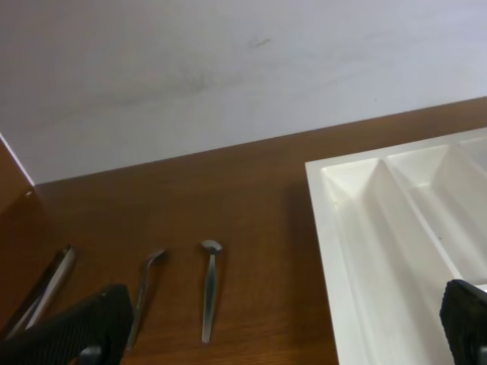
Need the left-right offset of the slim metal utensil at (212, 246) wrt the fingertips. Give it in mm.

left: 90 millimetres

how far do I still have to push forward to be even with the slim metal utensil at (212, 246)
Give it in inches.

9.6 inches

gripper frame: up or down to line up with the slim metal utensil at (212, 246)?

down

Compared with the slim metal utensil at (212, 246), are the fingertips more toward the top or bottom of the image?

bottom

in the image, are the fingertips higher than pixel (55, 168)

no

